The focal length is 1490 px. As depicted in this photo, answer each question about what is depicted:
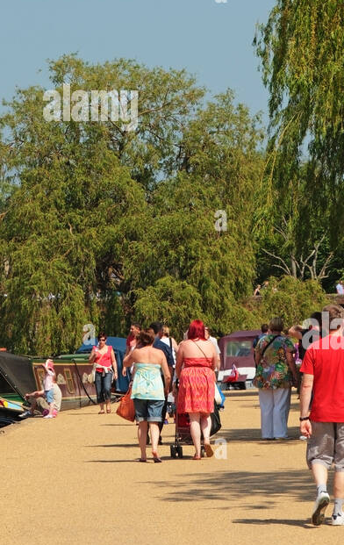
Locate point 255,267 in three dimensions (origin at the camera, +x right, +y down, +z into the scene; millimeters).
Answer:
(2734, -181, 49188)

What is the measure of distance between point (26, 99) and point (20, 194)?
3.39 meters

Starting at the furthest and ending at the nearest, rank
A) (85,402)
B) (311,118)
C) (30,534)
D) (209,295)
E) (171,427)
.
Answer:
(209,295), (85,402), (171,427), (311,118), (30,534)

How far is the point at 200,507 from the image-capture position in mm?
14123

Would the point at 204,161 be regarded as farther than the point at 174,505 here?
Yes

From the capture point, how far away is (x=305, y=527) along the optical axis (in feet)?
41.5

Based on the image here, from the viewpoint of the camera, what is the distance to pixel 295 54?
62.6ft

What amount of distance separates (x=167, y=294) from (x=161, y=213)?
9.90ft

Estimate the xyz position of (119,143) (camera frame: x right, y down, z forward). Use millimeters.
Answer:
(-1730, -4284, 49576)

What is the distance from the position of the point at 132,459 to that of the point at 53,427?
8.12m

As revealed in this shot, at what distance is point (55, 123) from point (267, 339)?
27923 mm

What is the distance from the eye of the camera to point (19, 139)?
48.7 metres

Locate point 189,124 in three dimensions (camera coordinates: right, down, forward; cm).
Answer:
(58, -492, 4959)

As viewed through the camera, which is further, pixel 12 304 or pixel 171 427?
pixel 12 304

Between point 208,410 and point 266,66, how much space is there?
577 cm

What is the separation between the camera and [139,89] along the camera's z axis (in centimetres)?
4965

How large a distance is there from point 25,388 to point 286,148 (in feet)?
50.0

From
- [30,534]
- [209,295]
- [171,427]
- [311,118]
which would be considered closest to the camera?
[30,534]

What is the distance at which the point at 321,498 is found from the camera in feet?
41.0

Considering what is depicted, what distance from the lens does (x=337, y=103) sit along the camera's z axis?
62.9 ft

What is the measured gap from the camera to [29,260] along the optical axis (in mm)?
45957

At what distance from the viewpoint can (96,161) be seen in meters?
48.2

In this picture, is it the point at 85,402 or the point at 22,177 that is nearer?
the point at 85,402
